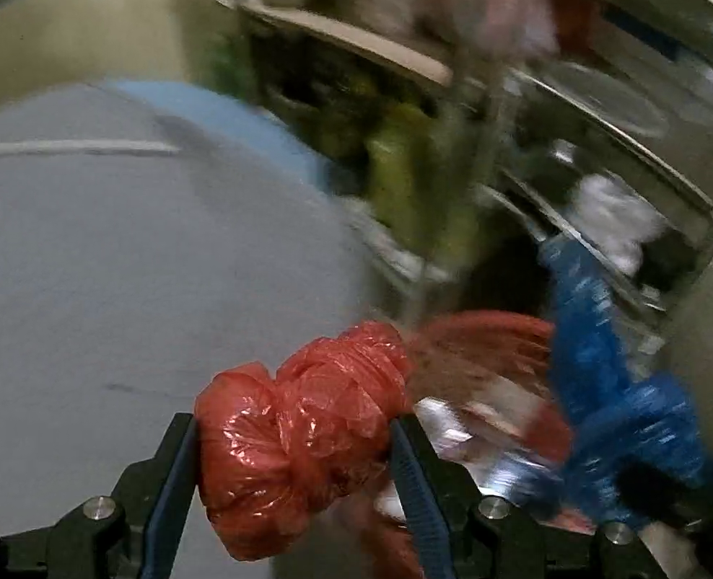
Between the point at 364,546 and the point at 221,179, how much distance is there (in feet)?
0.94

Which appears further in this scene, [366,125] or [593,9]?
[366,125]

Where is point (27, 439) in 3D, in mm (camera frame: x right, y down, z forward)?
(-192, 89, 197)

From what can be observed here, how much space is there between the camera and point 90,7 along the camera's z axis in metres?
1.02

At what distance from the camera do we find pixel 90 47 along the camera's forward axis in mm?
1108

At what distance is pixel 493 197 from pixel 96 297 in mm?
517

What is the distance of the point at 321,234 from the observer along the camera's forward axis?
0.29 meters

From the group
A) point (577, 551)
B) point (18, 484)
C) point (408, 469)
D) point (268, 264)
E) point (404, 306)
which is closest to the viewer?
point (577, 551)

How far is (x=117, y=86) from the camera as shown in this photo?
1.592 feet

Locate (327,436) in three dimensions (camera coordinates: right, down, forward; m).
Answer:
(-0.006, 0.035, 0.101)

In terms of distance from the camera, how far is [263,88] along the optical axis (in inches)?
40.93

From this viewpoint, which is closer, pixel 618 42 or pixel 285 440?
pixel 285 440

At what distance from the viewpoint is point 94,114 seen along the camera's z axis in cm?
43.6

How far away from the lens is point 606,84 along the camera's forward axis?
46.2cm

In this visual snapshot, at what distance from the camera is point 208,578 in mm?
166

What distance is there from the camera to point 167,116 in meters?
0.41

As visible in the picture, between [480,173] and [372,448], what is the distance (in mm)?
544

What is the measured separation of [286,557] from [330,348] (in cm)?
12.2

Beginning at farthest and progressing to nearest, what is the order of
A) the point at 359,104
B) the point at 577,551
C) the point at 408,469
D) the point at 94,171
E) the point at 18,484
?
the point at 359,104 → the point at 94,171 → the point at 18,484 → the point at 408,469 → the point at 577,551

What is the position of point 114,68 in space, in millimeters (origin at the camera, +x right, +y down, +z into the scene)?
(-795, -777, 1215)

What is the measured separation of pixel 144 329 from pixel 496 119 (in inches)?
18.53

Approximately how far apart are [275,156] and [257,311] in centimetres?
15.0

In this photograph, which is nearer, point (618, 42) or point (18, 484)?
point (18, 484)
